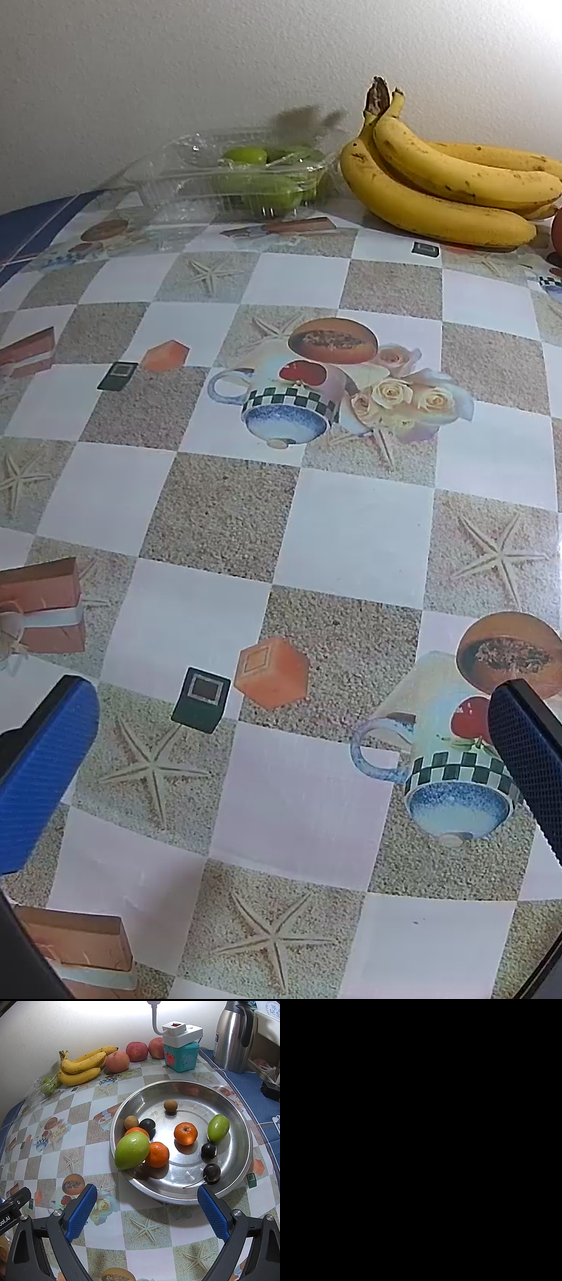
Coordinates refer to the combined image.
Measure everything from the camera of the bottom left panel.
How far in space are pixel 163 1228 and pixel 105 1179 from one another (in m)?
0.117

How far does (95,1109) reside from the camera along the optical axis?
0.287 metres

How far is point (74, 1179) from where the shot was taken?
21.1 cm

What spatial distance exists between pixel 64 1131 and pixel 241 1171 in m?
0.350

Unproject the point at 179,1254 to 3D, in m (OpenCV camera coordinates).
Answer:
(0.052, 0.154, 0.125)

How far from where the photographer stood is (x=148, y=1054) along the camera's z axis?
0.374 metres

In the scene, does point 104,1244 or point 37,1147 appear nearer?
point 104,1244

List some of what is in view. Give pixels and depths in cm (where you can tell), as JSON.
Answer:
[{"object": "small green fruit", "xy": [217, 1128], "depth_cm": 18.0}, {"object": "large green mango", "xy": [131, 1149], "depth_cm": 15.4}, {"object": "steel thermos", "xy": [235, 1038]}, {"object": "steel bowl", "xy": [239, 1121], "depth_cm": 18.4}]

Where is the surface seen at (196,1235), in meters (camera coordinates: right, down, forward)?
(0.077, 0.130, 0.135)

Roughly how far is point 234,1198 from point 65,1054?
59.8 centimetres

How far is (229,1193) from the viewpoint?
154mm

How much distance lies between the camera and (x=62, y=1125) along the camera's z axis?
0.948ft

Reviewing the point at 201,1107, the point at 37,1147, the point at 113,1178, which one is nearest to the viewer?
the point at 113,1178

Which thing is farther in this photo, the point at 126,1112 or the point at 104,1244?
the point at 126,1112

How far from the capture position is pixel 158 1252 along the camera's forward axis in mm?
132

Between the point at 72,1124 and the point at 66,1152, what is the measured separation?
0.071 m

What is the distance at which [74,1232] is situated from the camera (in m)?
0.060

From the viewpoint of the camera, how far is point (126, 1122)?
218mm
